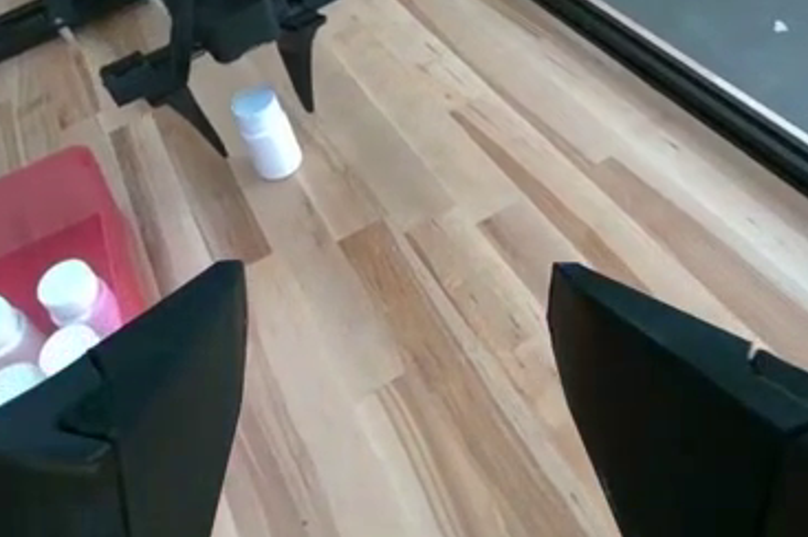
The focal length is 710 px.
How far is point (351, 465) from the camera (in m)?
0.406
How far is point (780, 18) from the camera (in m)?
1.780
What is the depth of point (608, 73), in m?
0.574
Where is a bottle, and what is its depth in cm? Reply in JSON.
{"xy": [265, 135], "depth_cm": 54.7}
